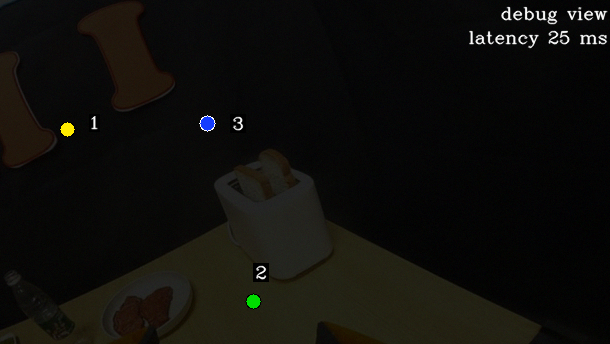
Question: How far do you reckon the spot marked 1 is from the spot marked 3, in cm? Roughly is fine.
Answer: 34

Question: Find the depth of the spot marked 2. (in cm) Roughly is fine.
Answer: 47

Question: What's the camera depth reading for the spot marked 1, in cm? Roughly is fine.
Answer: 58

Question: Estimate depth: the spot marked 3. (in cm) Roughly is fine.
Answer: 77

